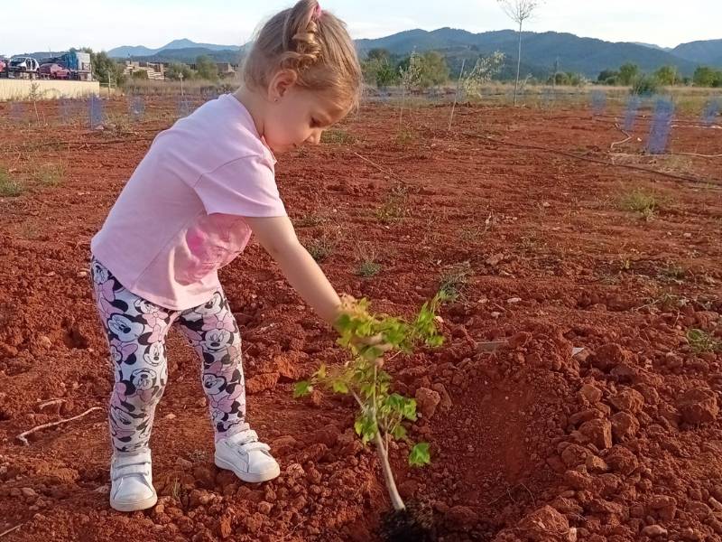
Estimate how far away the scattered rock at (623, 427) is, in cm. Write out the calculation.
Edges: (621, 411), (621, 440)
Physical size ≈ 9.7 cm
Size in the image = 440 - 411 = 29 px
Focal length ≈ 630 px
Distance = focal length · physical size / size in the image = 630 · 9.7 / 29 = 210.7 cm
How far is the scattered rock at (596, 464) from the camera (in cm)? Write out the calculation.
Edges: (584, 464), (607, 464)
Physical size ≈ 6.8 cm
Size in the image = 607 - 584 = 23 px
Distance = focal length · physical size / size in the image = 630 · 6.8 / 23 = 186.3 cm
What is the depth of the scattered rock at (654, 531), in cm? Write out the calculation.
Edges: (641, 531), (667, 532)
Physical size ≈ 7.0 cm
Size in the image = √((667 - 641)² + (532 - 531)²) = 26 px
Distance = focal length · physical size / size in the image = 630 · 7.0 / 26 = 169.6 cm
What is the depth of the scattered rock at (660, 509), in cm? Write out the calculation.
Edges: (648, 508), (676, 508)
Physical size ≈ 7.8 cm
Size in the image = 676 - 648 = 28 px
Distance = focal length · physical size / size in the image = 630 · 7.8 / 28 = 175.5 cm
